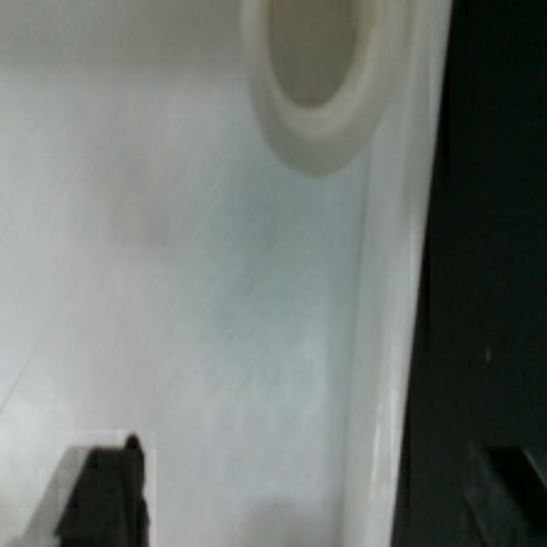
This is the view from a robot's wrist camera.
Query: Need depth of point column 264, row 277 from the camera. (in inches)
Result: 4.5 in
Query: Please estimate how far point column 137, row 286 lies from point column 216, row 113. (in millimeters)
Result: 37 mm
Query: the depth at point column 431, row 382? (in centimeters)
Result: 12.3 cm
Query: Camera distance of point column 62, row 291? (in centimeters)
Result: 11.1 cm
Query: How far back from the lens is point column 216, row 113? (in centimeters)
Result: 10.3 cm
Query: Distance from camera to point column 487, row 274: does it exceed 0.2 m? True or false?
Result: False
